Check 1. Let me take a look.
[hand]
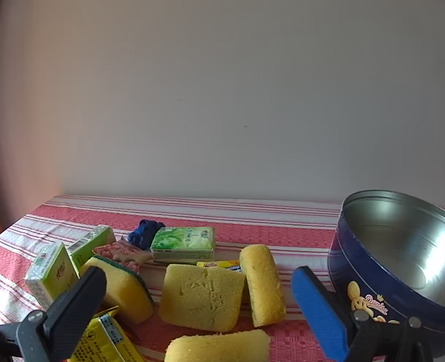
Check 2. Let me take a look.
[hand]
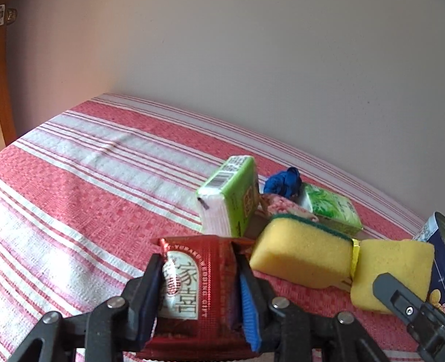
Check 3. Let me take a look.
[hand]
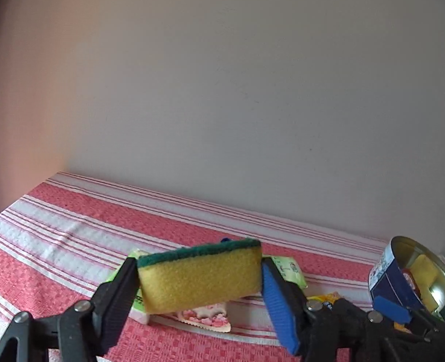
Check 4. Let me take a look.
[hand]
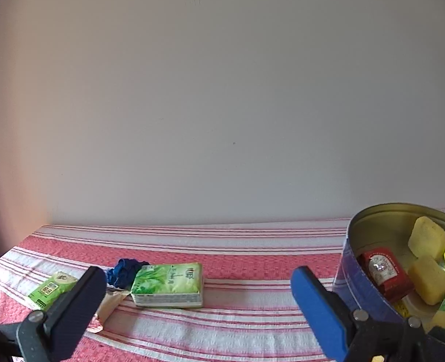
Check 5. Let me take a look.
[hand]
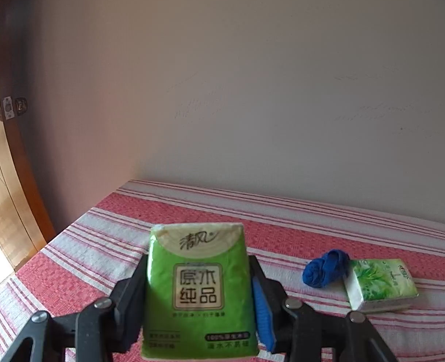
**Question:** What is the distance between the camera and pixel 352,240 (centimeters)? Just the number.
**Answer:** 24.7

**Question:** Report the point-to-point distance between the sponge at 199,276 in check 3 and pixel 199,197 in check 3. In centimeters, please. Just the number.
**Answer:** 30.4

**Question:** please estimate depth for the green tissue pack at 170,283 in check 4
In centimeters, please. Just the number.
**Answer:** 20.0

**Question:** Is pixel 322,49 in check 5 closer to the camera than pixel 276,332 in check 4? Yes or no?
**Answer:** No

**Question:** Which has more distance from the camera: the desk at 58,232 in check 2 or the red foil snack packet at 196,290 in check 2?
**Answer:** desk

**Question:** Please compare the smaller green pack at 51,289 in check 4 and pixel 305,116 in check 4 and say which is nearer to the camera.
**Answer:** smaller green pack at 51,289 in check 4

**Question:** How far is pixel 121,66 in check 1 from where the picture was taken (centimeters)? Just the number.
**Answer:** 35.5

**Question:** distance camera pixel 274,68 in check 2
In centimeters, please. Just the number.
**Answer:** 31.8

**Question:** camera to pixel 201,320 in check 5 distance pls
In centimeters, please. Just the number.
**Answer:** 7.6

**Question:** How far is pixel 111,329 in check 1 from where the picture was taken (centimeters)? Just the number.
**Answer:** 11.2

